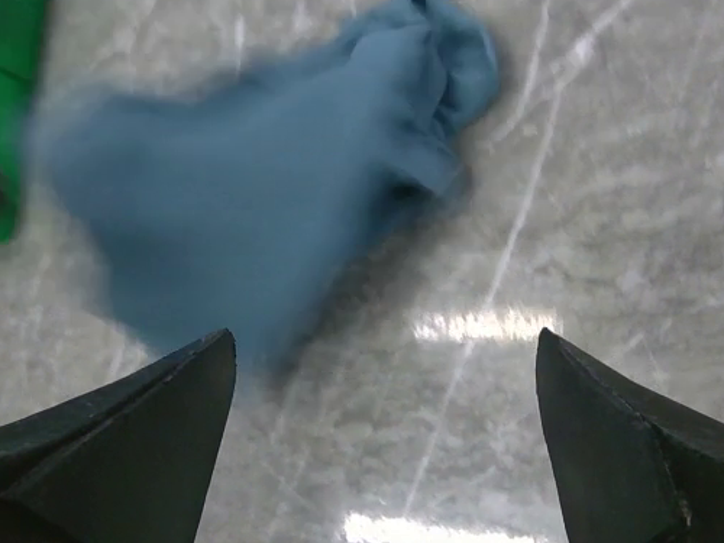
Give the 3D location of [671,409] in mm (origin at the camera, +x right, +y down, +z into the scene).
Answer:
(51, 23, 90)

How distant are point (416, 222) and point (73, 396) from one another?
0.341 m

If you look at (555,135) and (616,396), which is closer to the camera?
(616,396)

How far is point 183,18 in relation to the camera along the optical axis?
0.521 m

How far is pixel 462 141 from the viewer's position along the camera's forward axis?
0.354 metres

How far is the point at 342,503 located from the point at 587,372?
0.901ft

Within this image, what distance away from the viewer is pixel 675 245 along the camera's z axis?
0.279 m

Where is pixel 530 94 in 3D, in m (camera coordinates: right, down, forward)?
(0.101, -0.106, 0.336)

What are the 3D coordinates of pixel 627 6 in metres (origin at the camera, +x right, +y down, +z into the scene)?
(0.152, -0.152, 0.316)

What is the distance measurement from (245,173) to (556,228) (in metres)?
0.181

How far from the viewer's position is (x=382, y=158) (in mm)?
318

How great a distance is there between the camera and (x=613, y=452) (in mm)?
90

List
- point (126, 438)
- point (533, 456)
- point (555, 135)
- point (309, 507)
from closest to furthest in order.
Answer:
point (126, 438), point (533, 456), point (555, 135), point (309, 507)

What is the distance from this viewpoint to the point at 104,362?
0.485 meters

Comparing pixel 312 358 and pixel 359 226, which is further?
pixel 312 358

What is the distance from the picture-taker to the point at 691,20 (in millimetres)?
296

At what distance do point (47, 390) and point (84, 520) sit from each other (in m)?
0.500

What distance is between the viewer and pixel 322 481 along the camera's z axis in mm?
359

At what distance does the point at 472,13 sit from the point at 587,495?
339 millimetres

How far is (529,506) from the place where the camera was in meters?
0.292

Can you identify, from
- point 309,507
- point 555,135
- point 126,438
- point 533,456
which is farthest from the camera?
point 309,507

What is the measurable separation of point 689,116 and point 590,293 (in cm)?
10.7

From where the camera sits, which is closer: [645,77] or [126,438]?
[126,438]
